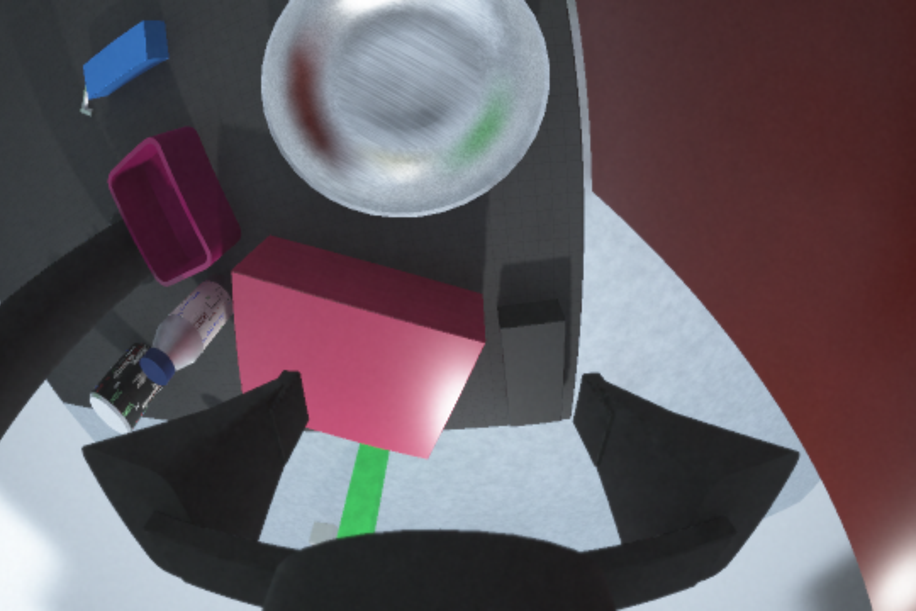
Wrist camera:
In the photo, the can at x=124, y=391 is found to the left of the gripper.
To center on the bottle at x=189, y=328, the arm must translate left.
Relative to where the gripper currently aims, the tray at x=163, y=211 lies 27 cm left and 7 cm up.
Compared with the fingertips, the block at x=126, y=58 sits off to the side by 26 cm left.
The Euclidean distance from the gripper fingertips to the bowl at x=404, y=99 is 21 cm.
Measured along the approach axis, the fingertips are short of the tray at x=163, y=211 by 19 cm.
